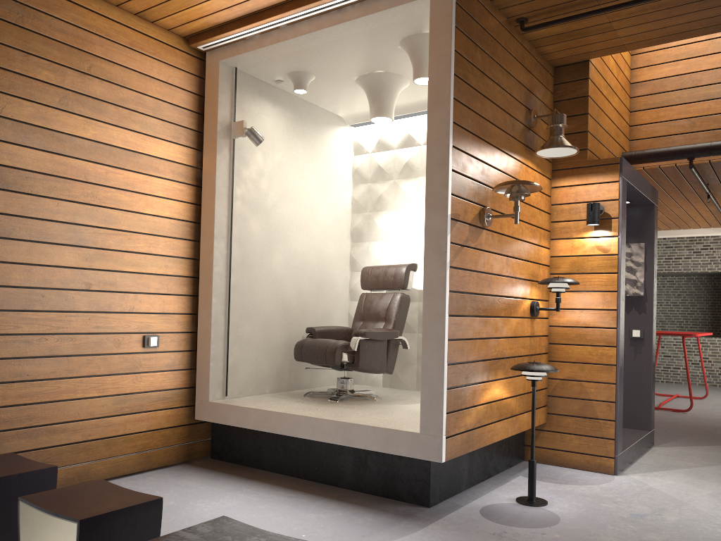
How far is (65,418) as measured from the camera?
3771mm

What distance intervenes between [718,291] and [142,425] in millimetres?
11240

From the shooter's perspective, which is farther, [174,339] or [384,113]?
[384,113]

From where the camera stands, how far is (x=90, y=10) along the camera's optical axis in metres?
3.90

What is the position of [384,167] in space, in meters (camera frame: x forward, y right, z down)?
(5.64, 0.22, -1.22)

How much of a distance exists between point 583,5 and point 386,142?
2.16 meters

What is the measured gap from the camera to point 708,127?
215 inches

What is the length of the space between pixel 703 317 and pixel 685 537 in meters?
9.99

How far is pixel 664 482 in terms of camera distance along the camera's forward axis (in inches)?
172

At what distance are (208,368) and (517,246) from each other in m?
2.33

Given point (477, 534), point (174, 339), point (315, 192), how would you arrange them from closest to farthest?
point (477, 534)
point (174, 339)
point (315, 192)

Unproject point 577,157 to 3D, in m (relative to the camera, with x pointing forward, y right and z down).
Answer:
(4.73, 1.64, -1.09)

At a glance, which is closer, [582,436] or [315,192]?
[582,436]

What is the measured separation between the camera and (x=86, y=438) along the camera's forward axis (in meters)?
3.88

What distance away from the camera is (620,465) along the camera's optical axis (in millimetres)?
4583

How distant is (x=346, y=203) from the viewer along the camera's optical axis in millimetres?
5787

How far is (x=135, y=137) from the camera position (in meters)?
4.15

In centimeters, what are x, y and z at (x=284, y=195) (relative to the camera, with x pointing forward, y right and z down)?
(509, -62, -87)

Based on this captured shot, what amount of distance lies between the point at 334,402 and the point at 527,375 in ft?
4.82

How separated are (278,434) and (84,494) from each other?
1960 mm

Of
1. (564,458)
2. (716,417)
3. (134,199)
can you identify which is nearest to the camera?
(134,199)

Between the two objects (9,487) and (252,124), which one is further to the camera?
(252,124)

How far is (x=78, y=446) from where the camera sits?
384 centimetres
